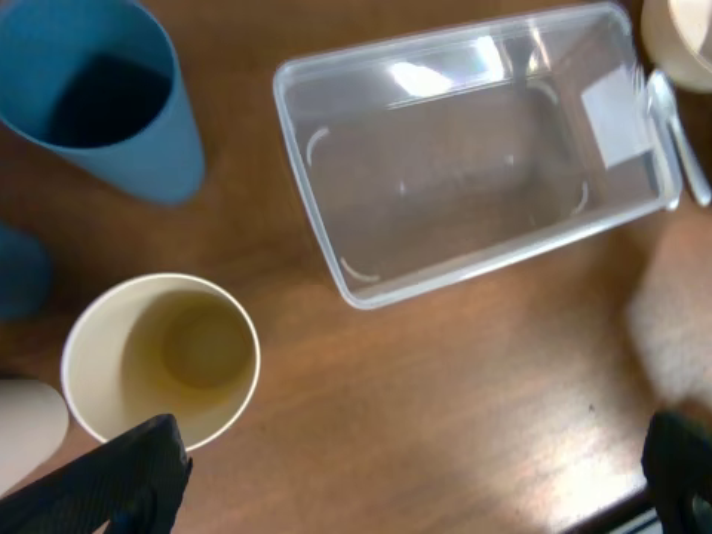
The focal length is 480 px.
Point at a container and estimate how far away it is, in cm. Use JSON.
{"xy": [479, 147], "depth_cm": 48.2}
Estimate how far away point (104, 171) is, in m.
0.277
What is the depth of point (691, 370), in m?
0.526
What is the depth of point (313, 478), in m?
0.410
